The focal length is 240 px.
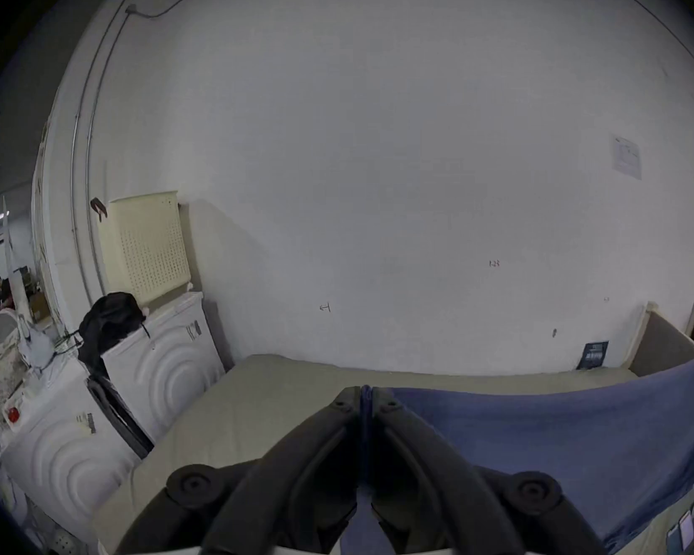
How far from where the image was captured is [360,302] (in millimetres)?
897

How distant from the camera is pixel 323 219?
84.1 centimetres

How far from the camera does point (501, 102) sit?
54.4cm

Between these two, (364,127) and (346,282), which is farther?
(346,282)

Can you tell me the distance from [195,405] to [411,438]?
1010 mm

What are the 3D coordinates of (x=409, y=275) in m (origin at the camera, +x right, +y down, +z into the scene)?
(0.220, -0.009, 0.815)

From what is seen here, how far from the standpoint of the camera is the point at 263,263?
966 millimetres

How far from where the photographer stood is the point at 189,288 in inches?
39.54

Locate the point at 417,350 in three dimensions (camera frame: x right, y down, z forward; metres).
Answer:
(0.279, 0.290, 0.889)

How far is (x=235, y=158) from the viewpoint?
85.8 centimetres

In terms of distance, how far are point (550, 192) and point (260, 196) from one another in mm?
1079

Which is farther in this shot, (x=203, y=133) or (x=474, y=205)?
(x=203, y=133)

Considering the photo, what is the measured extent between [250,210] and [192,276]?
0.541 m

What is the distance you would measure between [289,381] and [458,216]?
0.887 metres

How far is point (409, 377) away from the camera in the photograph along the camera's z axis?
877 millimetres

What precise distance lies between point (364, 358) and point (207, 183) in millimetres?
1061

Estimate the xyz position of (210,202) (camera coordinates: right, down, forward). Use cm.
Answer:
(-62.9, -35.0, 95.4)

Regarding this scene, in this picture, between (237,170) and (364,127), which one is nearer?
(364,127)

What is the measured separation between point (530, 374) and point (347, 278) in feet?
2.906

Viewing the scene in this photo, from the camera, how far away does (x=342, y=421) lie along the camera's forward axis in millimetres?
78

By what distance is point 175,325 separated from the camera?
82.2 centimetres
